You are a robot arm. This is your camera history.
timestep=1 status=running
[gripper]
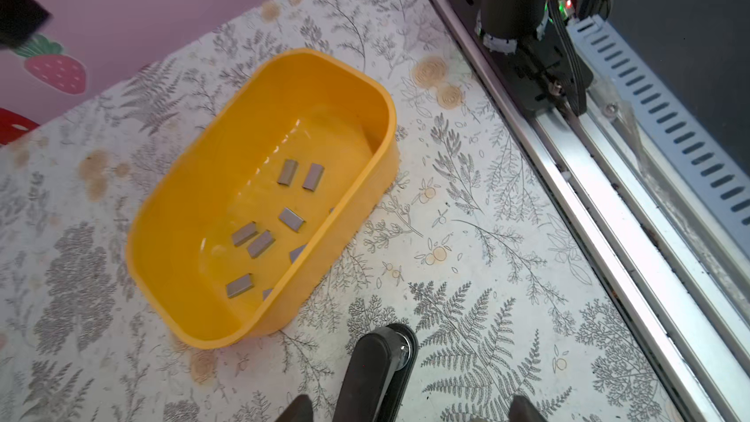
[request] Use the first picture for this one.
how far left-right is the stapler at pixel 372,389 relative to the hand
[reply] 24 mm to the left
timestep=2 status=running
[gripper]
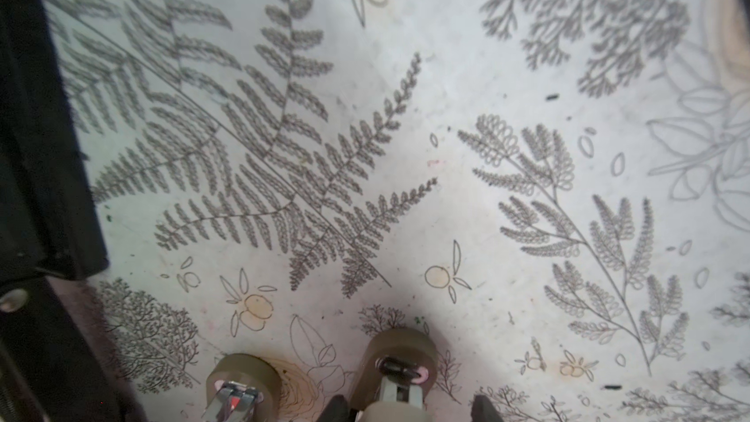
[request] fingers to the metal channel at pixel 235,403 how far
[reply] 70 mm
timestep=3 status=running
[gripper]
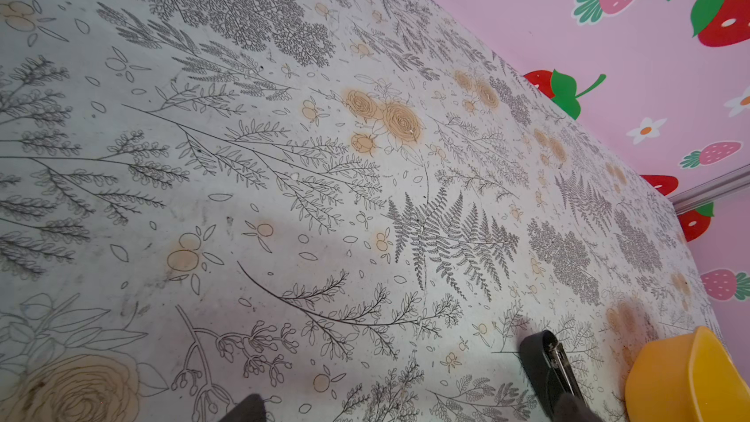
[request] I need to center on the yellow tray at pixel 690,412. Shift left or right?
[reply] right
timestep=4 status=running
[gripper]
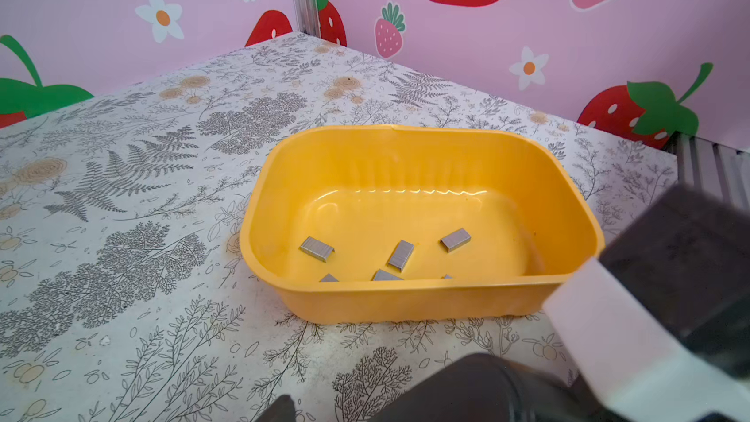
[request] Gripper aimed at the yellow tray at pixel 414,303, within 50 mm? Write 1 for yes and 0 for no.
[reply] 1
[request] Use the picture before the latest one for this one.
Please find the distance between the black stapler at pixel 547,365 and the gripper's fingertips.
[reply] 185 mm
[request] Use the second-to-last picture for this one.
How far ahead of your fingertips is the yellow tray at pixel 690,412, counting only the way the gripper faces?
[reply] 105 mm
